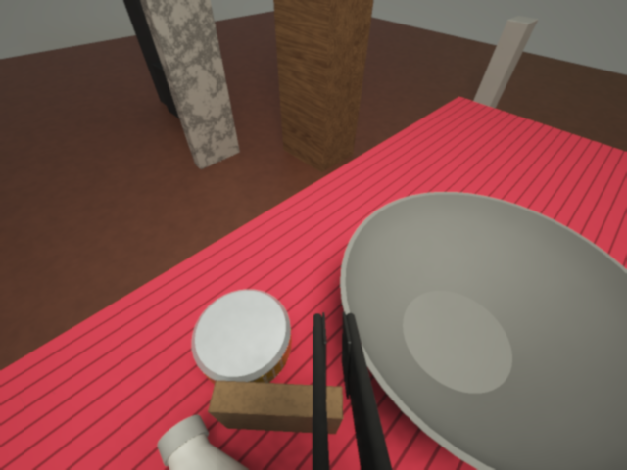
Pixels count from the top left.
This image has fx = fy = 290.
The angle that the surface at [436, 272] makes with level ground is 45°.
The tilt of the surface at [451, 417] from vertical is 41°.
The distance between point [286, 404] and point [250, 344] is 3in.
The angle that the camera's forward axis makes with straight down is 42°.
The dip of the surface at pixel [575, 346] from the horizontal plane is 48°.
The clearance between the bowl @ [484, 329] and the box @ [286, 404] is 1in.
